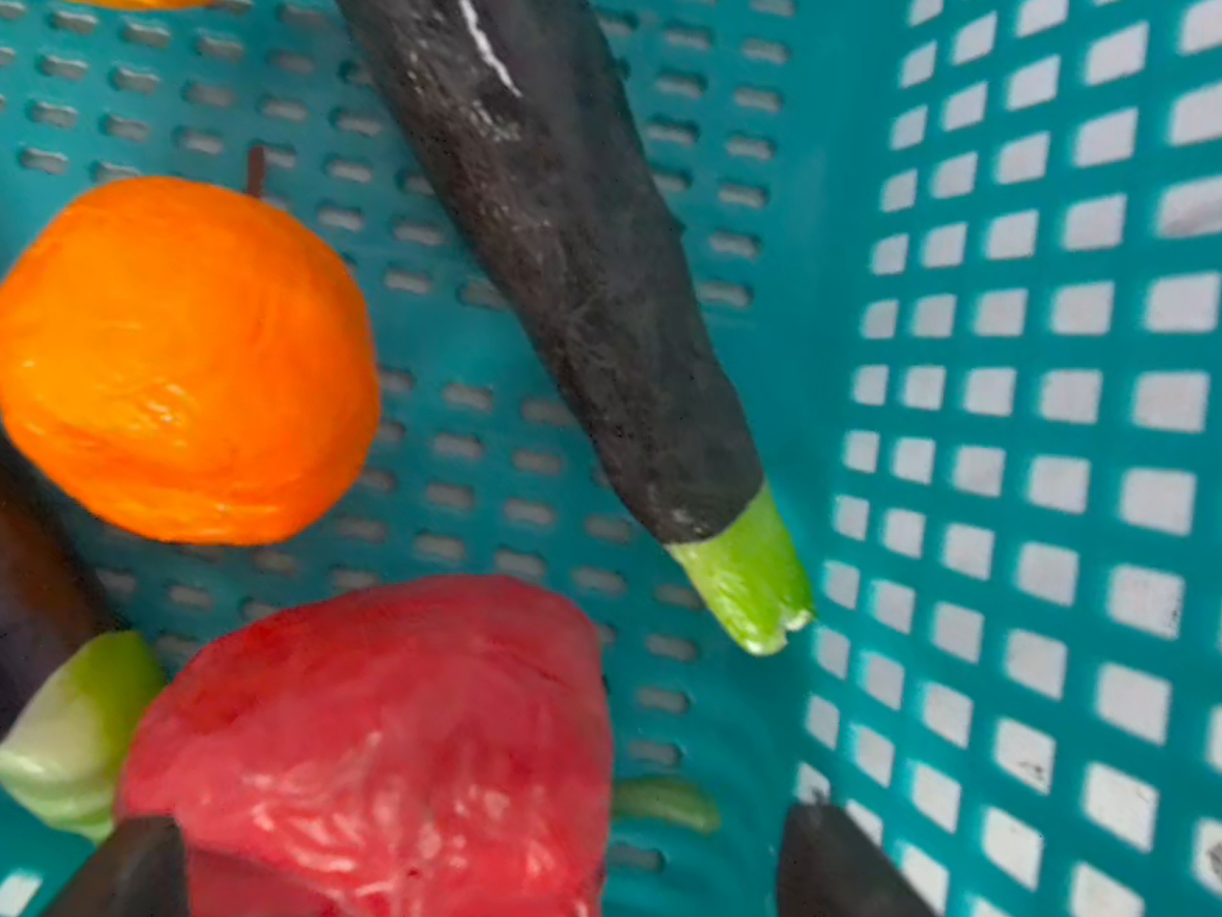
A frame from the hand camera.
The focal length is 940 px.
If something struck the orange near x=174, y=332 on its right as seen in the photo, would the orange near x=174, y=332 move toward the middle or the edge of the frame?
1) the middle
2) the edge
2
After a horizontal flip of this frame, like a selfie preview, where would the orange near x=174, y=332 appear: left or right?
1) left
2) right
2
